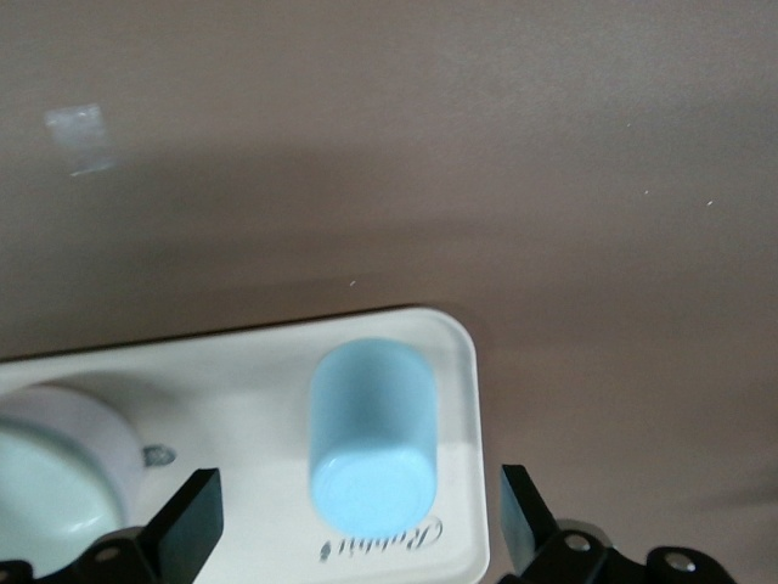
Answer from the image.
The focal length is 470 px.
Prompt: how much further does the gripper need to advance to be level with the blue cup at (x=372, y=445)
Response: About 0.024 m.

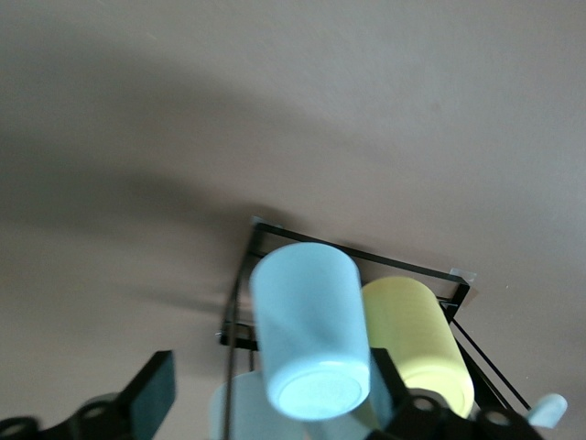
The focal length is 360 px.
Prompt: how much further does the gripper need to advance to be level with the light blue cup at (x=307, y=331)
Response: About 0.028 m.

